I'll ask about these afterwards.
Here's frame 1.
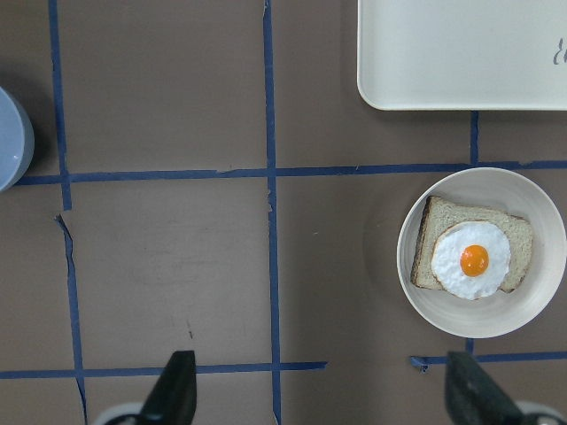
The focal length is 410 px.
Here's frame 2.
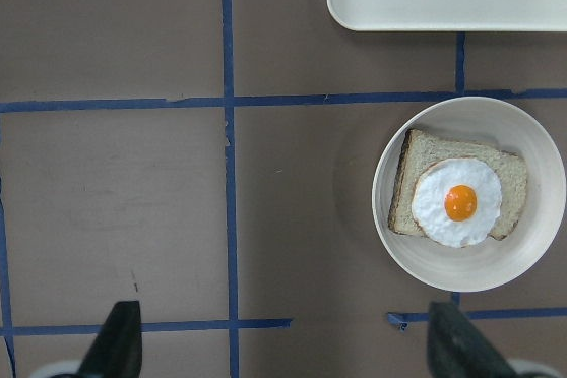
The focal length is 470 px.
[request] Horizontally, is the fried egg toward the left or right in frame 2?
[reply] right
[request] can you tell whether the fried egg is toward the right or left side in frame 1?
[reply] right
